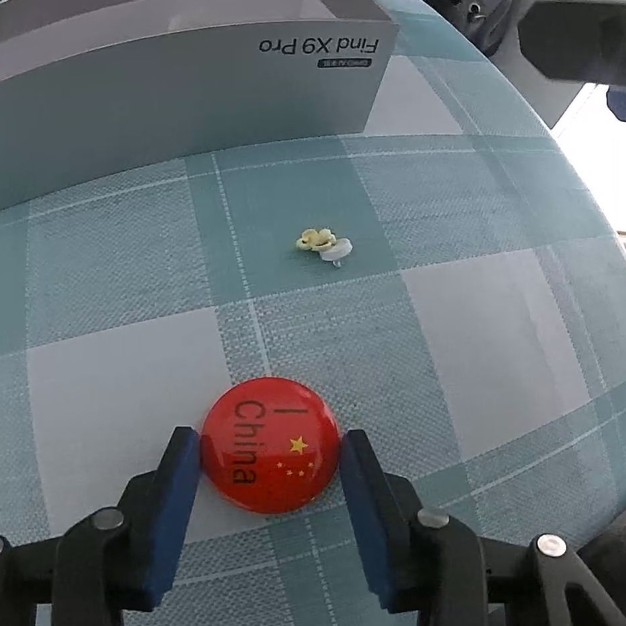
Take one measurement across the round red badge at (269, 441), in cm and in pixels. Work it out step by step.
Actual size ≈ 4.2 cm
Opposite edges: (269, 377), (269, 514)
Apparent size = 514 - 377 = 137 px
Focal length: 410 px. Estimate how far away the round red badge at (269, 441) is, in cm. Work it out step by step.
Distance = focal length · actual size / apparent size = 410 · 4.2 / 137 = 12.6 cm
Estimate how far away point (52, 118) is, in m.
0.117
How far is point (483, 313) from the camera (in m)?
0.148
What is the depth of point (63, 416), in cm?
12.5
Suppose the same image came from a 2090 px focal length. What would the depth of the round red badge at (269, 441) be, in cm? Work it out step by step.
Distance = focal length · actual size / apparent size = 2090 · 4.2 / 137 = 64.1 cm
